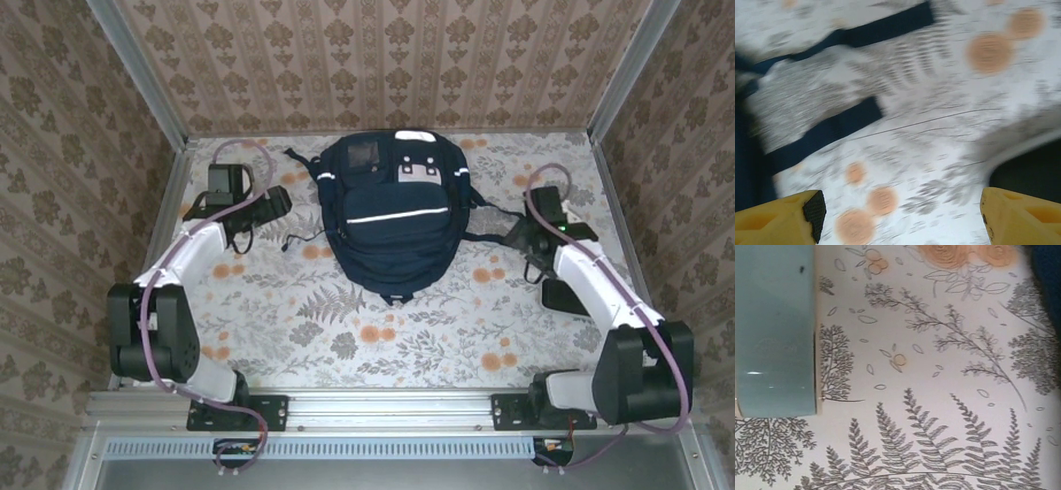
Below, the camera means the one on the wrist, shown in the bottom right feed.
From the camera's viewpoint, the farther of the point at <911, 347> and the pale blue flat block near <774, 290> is the point at <911, 347>.
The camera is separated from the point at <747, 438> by 204 mm.
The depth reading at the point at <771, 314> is 174 mm.
